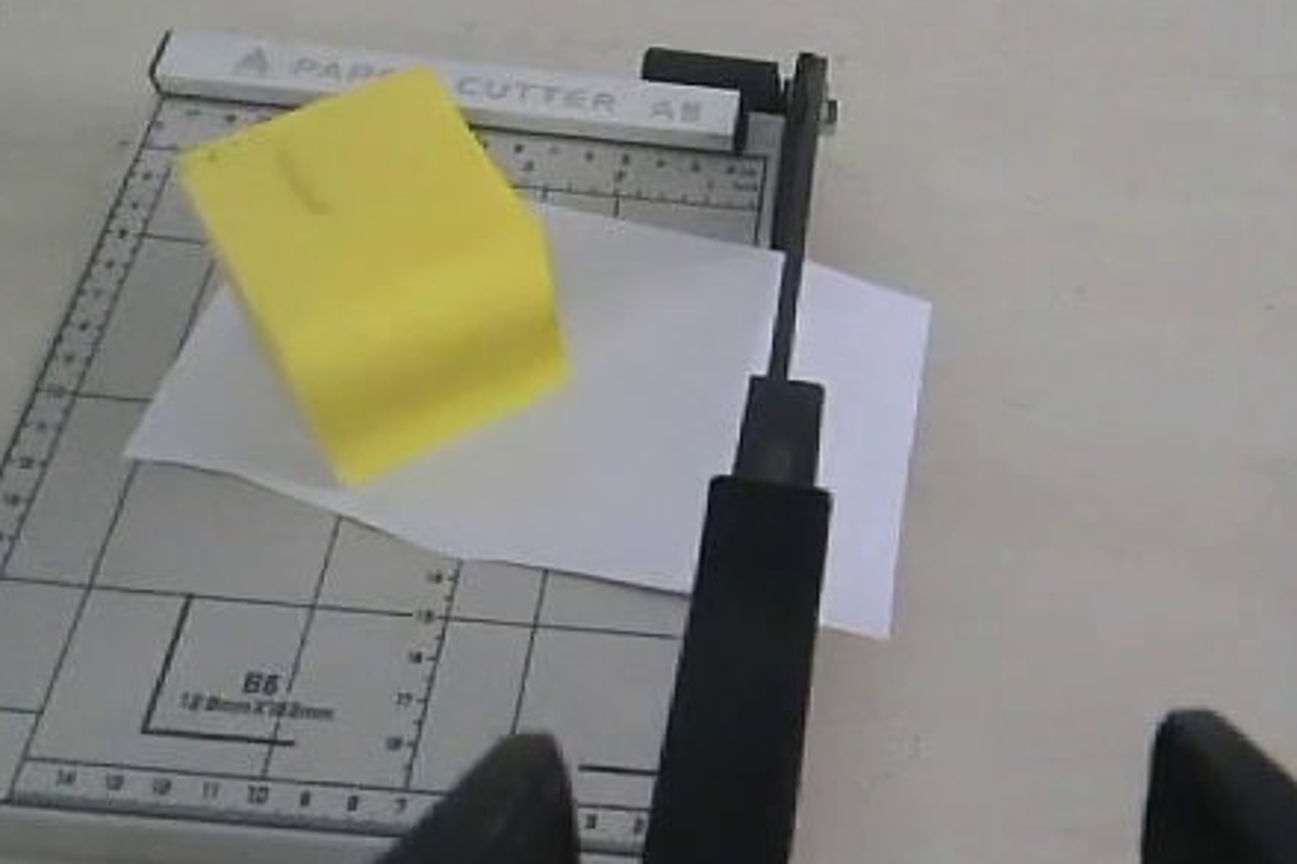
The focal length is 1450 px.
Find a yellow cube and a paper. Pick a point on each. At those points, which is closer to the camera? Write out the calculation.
Yellow cube: pixel (384, 260), depth ≈ 31.3 cm
Paper: pixel (588, 482), depth ≈ 35.3 cm
Comparison: 31.3 < 35.3
Closer: yellow cube
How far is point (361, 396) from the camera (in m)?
0.323
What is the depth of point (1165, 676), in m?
0.376
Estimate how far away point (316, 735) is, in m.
0.315
